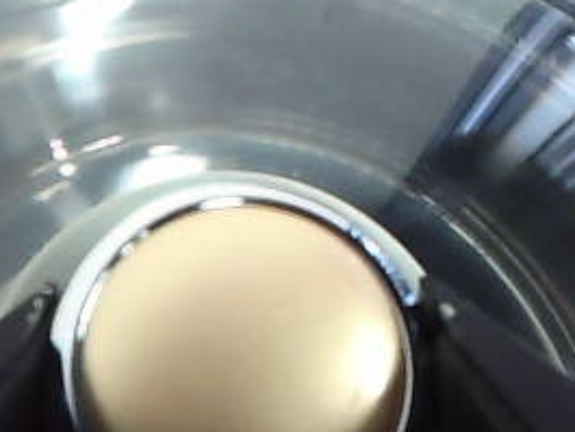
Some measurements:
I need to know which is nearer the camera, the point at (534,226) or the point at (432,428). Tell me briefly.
The point at (432,428) is the nearer one.
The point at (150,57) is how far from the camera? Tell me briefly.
0.214 m from the camera.
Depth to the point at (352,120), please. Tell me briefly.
Roughly 0.221 m from the viewpoint.
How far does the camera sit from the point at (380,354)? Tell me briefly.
0.111 m or so.
